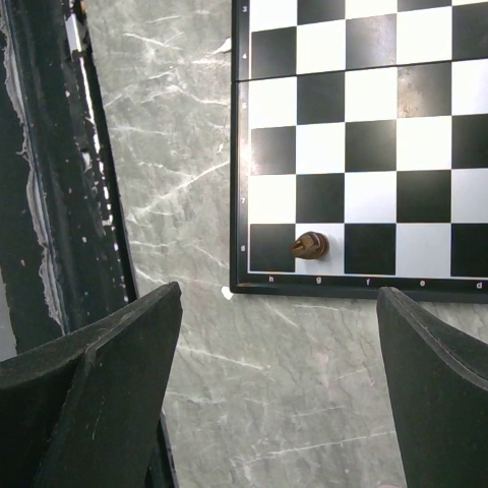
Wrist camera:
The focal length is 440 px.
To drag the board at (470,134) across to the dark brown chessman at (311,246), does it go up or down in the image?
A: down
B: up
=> A
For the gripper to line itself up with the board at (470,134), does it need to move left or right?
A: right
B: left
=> A
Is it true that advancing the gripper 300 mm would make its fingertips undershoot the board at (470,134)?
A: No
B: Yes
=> A
